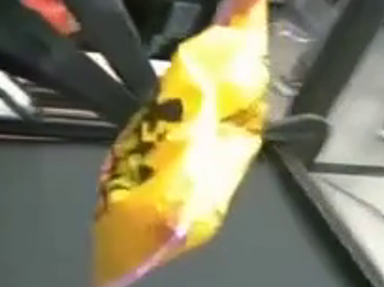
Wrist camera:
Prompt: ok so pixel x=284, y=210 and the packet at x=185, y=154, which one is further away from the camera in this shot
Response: Pixel x=284, y=210 is further.

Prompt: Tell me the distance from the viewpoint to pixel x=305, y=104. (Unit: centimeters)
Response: Approximately 211.7 cm.

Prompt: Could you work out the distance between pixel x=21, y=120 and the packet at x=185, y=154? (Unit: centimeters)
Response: Close to 49.0 cm.

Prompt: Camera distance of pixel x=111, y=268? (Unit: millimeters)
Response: Pixel x=111, y=268 sits about 116 mm away.

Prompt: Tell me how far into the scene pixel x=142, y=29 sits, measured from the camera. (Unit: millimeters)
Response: Approximately 2198 mm.

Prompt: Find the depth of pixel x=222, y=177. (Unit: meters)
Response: About 0.115 m from the camera.

